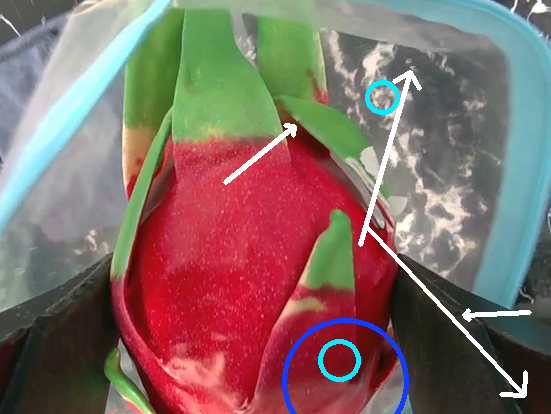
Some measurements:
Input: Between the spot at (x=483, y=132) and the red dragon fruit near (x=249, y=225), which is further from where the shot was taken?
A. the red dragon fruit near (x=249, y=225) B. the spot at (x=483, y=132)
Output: B. the spot at (x=483, y=132)
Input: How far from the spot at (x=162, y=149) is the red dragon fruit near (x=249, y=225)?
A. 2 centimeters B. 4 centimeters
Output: B. 4 centimeters
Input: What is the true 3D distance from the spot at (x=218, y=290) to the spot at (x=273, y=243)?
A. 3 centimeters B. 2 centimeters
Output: B. 2 centimeters
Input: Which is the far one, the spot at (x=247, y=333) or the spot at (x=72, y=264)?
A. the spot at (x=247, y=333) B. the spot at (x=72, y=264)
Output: B. the spot at (x=72, y=264)
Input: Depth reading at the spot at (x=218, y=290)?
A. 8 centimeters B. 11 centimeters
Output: B. 11 centimeters
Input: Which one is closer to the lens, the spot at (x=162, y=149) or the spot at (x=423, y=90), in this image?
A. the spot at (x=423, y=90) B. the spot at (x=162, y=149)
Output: B. the spot at (x=162, y=149)
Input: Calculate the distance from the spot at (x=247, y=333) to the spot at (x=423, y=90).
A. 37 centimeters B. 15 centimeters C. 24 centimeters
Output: C. 24 centimeters
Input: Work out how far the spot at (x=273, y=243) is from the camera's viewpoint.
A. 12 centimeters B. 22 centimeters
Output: A. 12 centimeters
